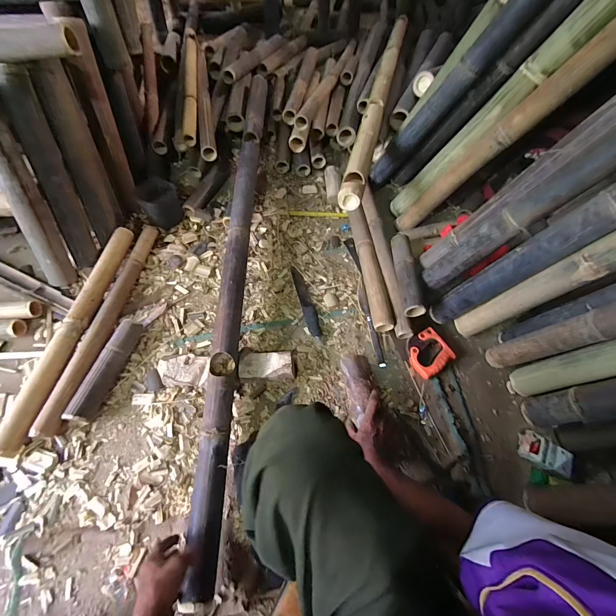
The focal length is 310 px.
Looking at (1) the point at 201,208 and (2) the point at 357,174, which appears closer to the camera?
(2) the point at 357,174

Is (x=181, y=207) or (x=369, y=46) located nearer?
(x=181, y=207)

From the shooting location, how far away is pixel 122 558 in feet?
1.992

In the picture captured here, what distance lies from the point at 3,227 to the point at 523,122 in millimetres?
1564

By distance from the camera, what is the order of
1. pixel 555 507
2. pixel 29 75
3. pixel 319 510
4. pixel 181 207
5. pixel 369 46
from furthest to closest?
1. pixel 369 46
2. pixel 181 207
3. pixel 29 75
4. pixel 555 507
5. pixel 319 510

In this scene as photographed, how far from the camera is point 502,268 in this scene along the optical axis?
0.697m

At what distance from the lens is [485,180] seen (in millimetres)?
1025

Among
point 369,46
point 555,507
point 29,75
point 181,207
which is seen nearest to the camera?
point 555,507

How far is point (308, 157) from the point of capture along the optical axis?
118.1 cm

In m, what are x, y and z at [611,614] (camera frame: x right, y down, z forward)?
(0.167, 0.168, 0.171)

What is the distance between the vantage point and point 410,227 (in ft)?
3.283

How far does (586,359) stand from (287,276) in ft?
2.434

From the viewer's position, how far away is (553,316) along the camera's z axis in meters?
0.726

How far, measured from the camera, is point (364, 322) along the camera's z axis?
887 millimetres

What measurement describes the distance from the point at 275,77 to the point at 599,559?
175.0 cm

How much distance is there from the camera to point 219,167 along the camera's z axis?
1227 mm

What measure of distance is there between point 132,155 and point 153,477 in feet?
3.506

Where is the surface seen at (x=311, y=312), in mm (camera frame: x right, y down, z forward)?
(10, 13, 901)

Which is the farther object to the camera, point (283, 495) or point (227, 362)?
point (227, 362)

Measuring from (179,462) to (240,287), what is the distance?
435mm

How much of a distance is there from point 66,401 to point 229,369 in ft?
1.232

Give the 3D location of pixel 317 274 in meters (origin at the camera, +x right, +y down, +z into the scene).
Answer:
(0.031, -0.104, 0.973)

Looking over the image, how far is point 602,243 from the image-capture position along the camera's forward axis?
573 mm
